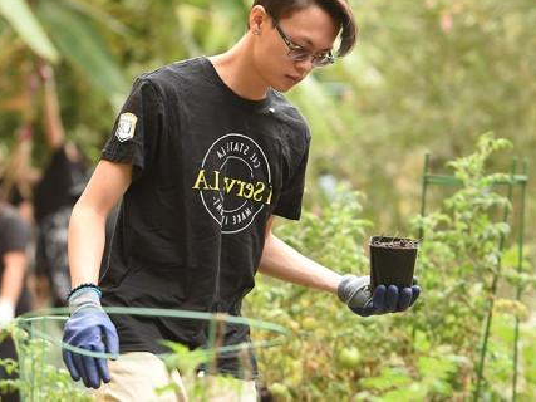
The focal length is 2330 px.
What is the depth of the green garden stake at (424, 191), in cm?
771.7
